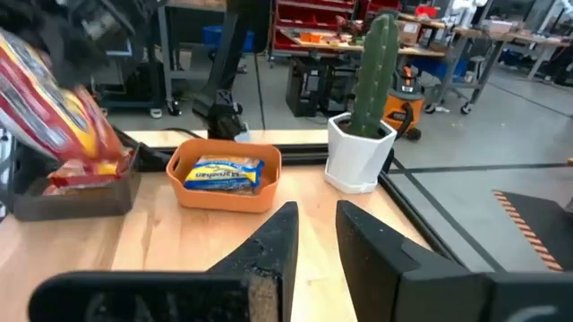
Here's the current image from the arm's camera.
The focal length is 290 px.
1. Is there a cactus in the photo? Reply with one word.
Yes
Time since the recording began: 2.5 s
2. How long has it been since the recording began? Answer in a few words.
2.5 seconds
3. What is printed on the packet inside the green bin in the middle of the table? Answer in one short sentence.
The bin in the middle of the table is orange, not green.
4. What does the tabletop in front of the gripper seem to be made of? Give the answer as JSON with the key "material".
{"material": "wood"}
5. How far into the scene is the blue-and-yellow packet at 225,174, counting from the camera (centimeters)? Round it.
Looks like 52 cm.
